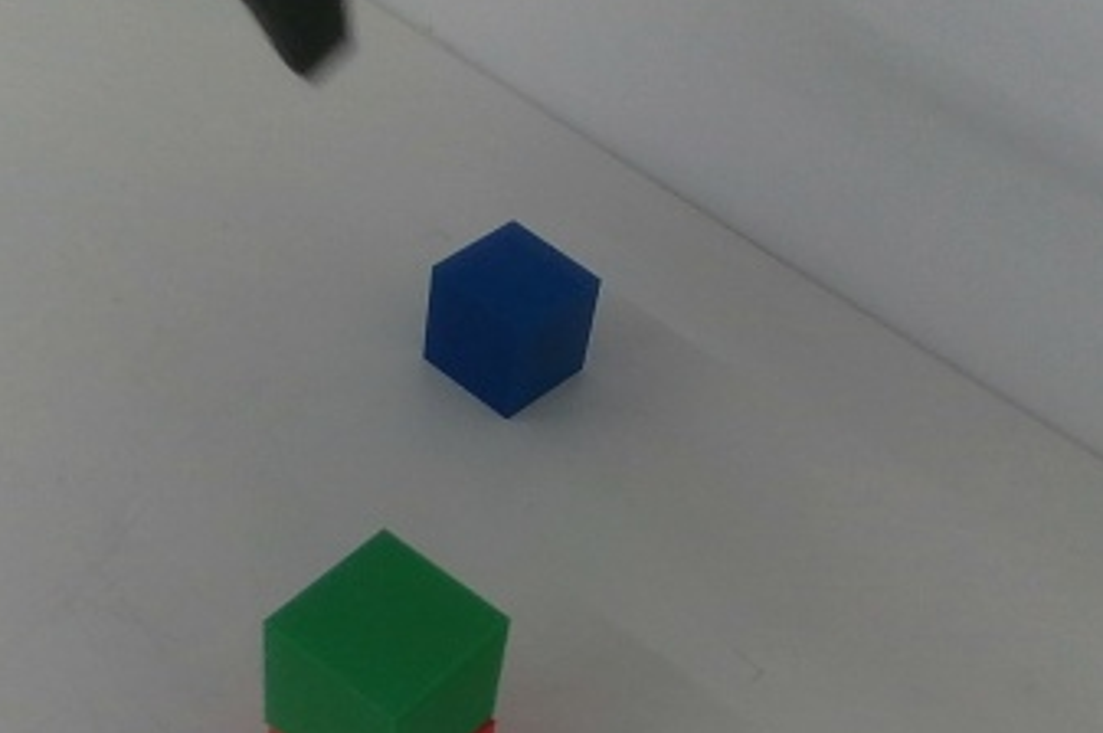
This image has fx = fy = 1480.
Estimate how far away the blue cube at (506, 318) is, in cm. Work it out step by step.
Real size ≈ 6.6 cm
Endpoints: (460, 381), (556, 252)
Apparent size = √((556 - 460)² + (381 - 252)²) = 161 px
Depth = focal length × real size / apparent size = 1480 × 6.6 / 161 = 60.7 cm
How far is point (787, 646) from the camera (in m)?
0.57
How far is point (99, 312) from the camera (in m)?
0.62
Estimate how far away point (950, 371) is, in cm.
68.5
